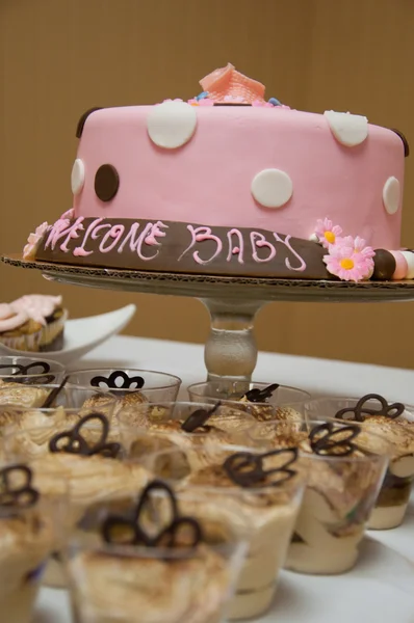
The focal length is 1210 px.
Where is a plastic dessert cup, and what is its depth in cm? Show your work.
Position in the image: (250, 506)
Edges: (214, 448), (270, 603)
Size in pixels = √((270 - 214)² + (603 - 448)²) = 165 px
True size ≈ 7.5 cm
Depth = focal length × true size / size in pixels = 1210 × 7.5 / 165 = 55.0 cm
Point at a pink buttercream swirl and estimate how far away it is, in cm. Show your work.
Position in the image: (36, 306)
Edges: (10, 306), (60, 304)
Size in pixels = √((60 - 10)² + (306 - 304)²) = 50 px
True size ≈ 4.3 cm
Depth = focal length × true size / size in pixels = 1210 × 4.3 / 50 = 104.1 cm
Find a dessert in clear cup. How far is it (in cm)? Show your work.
Position in the image: (156, 560)
Edges: (71, 580), (243, 539)
Size in pixels = √((243 - 71)² + (580 - 539)²) = 177 px
True size ≈ 7.1 cm
Depth = focal length × true size / size in pixels = 1210 × 7.1 / 177 = 48.5 cm
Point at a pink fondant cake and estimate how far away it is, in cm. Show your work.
Position in the image: (234, 189)
Edges: (72, 186), (399, 192)
Size in pixels = √((399 - 72)² + (192 - 186)²) = 327 px
True size ≈ 20.7 cm
Depth = focal length × true size / size in pixels = 1210 × 20.7 / 327 = 76.6 cm
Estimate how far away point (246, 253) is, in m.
0.721
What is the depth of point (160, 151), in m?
0.769
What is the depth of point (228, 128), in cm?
75.5
